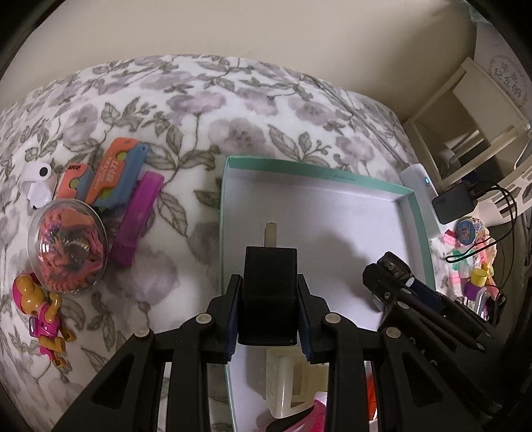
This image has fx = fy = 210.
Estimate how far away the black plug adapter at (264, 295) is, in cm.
9.9
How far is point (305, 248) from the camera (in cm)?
17.1
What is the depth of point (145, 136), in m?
0.166
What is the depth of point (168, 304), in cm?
13.0
